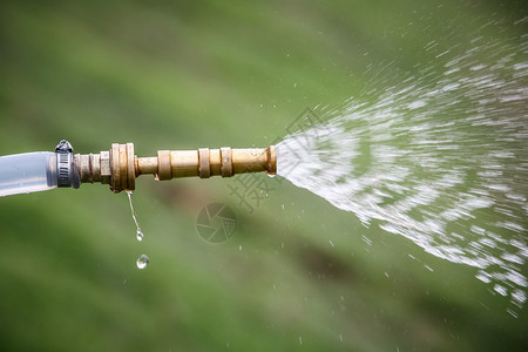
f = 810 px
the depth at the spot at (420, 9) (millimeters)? 868 mm.
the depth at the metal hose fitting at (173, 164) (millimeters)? 604 mm.
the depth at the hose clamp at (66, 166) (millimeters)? 586 mm.
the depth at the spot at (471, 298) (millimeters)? 861 mm.
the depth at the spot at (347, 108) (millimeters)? 850 mm.
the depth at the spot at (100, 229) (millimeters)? 801 mm.
